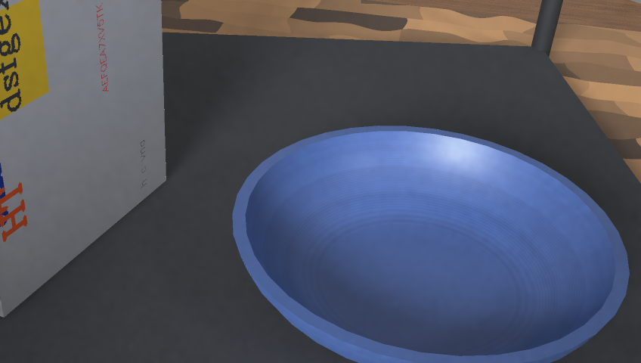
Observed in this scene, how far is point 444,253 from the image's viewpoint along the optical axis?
0.705 ft

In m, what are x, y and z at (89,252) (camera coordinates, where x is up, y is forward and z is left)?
(-0.018, 0.210, 0.059)

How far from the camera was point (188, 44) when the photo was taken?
31.8 centimetres

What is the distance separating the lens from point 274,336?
190 mm

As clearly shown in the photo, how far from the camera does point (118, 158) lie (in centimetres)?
21.2

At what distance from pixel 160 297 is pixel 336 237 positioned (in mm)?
48

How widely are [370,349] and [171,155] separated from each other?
0.378ft

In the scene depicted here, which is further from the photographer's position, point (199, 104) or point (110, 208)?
point (199, 104)

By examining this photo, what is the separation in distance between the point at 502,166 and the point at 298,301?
7.3cm

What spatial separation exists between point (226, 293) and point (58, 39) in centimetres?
7.1

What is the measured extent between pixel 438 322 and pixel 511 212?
4.5cm

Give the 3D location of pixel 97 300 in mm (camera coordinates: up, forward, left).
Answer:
(-28, 196, 53)

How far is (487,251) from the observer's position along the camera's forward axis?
0.712 feet

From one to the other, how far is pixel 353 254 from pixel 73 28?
0.09m

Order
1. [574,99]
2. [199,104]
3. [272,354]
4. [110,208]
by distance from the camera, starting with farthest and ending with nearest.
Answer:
[574,99], [199,104], [110,208], [272,354]

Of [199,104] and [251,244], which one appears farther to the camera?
[199,104]

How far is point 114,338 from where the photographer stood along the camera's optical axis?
186mm

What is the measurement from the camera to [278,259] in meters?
0.20

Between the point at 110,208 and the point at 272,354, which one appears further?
the point at 110,208

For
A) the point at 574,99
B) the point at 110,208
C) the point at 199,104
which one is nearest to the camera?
the point at 110,208

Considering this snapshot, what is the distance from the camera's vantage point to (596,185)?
0.841 feet

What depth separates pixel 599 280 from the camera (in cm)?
19.0

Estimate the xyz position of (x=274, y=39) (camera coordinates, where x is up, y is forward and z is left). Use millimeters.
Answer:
(56, 329, 18)
